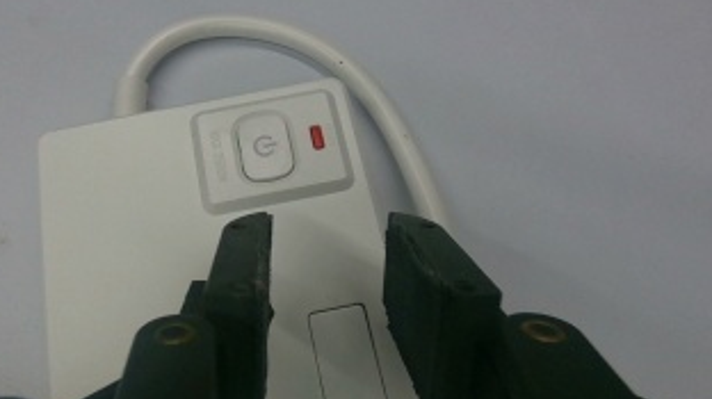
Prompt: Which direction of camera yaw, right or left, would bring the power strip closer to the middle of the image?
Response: left

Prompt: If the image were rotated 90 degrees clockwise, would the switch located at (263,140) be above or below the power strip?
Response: below

